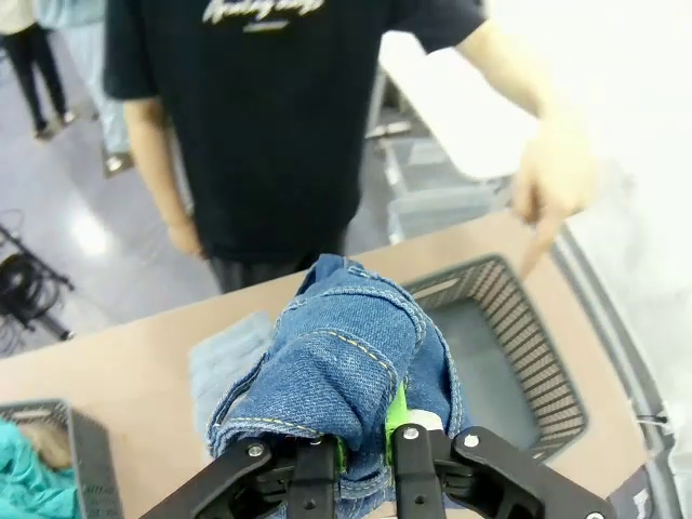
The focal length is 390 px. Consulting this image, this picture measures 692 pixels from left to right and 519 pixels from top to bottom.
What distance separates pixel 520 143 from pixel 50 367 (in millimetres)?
1137

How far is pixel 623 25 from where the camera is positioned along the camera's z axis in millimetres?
1094

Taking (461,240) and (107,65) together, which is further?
(461,240)

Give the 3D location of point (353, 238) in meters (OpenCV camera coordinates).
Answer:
(0.035, -0.100, 1.778)

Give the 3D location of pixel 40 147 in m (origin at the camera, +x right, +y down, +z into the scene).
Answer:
(-2.070, -0.767, 2.025)

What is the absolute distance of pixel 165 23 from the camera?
14.20 inches

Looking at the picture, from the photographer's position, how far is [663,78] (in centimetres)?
102.1

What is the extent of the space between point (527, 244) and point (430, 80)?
565mm

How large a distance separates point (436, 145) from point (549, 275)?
4.547 ft

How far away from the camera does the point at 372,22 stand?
1.431 feet

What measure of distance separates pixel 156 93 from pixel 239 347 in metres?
0.379

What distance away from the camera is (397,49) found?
3.597 feet

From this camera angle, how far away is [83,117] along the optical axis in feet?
7.118

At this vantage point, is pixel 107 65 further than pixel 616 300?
No

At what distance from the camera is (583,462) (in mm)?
514

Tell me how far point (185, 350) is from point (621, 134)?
1754mm

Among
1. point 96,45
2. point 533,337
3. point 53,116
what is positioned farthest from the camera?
point 53,116

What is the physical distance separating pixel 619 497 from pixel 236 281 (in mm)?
1862

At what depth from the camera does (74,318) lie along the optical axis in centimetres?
148.9

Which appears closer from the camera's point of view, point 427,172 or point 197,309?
point 197,309

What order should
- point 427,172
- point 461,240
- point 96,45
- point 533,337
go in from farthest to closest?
point 427,172
point 96,45
point 461,240
point 533,337

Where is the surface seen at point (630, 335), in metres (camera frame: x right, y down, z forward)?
(1.363, 0.359, 1.508)

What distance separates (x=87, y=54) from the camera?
1250 mm
